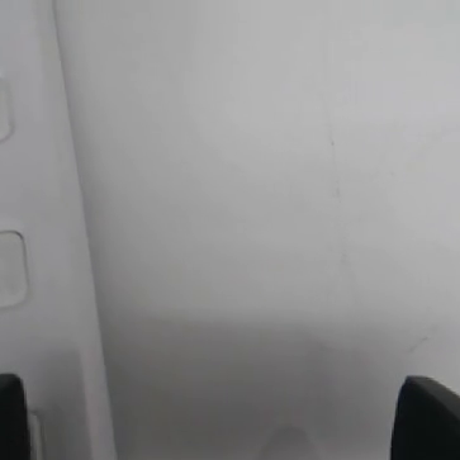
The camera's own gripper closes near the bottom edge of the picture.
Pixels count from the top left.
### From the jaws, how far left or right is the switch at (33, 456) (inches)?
1.2 inches left

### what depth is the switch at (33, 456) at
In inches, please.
4.2 inches

